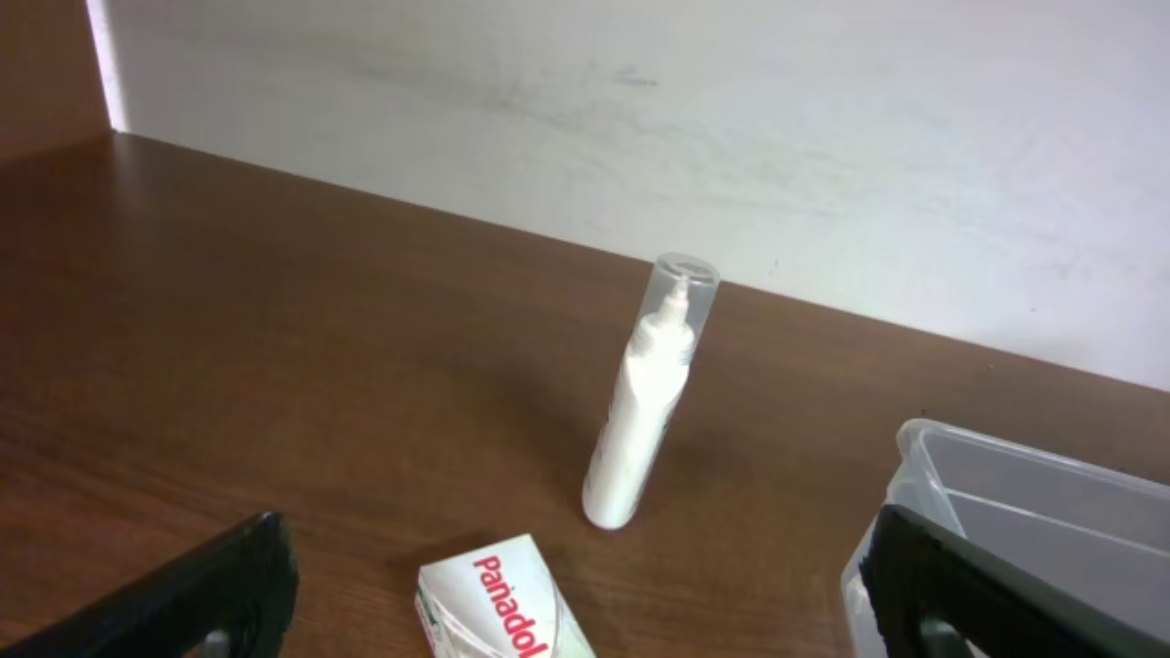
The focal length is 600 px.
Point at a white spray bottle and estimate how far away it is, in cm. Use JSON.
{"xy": [684, 280], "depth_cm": 25.6}
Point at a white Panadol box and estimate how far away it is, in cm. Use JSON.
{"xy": [494, 609], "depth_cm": 22.8}
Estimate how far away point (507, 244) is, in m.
0.595
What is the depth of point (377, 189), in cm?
63.5
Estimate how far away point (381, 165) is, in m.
0.622
